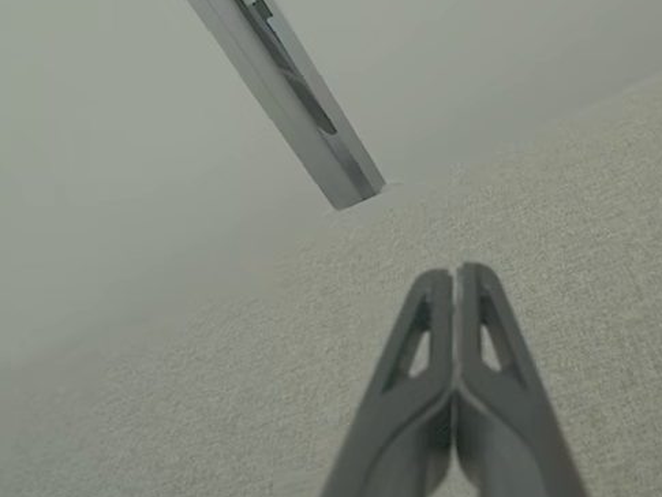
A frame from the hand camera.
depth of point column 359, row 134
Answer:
Depth: 76.7 cm.
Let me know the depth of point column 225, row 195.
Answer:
82.6 cm or so.
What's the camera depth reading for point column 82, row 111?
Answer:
Roughly 79.5 cm from the viewpoint.
